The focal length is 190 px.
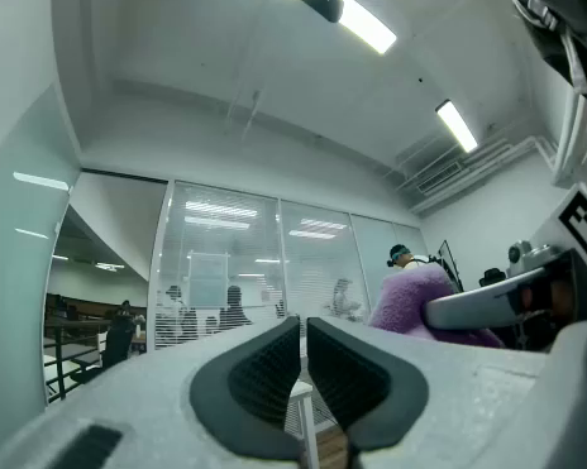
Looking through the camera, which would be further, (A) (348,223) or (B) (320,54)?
(A) (348,223)

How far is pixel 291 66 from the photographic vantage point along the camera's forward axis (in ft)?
5.167

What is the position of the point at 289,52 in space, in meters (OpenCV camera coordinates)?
(-0.063, -1.794, 1.438)

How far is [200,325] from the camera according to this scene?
1324mm

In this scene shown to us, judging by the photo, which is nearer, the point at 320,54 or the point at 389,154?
the point at 320,54

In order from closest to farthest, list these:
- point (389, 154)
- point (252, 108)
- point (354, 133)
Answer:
point (252, 108)
point (354, 133)
point (389, 154)

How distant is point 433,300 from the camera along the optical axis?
0.470 feet

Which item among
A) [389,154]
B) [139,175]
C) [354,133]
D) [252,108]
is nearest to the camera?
[139,175]

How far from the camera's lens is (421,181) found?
3.186 meters

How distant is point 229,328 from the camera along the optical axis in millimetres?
1411

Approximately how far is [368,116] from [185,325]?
9.955ft

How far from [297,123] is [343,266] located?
1.910m

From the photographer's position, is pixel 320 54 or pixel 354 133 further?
pixel 354 133

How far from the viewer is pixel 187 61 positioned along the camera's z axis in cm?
138.1

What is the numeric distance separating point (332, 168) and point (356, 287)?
1728mm

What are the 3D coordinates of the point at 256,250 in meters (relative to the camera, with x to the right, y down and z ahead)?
(-0.344, 0.153, 1.749)

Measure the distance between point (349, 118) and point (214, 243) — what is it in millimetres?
2239

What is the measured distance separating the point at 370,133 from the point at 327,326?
3.013m

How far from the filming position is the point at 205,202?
1.672 metres

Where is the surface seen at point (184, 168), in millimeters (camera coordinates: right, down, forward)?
(-1054, -621, 1645)

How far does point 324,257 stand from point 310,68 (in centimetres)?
205.9

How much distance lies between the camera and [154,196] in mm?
1713

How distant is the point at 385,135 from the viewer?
8.177 feet
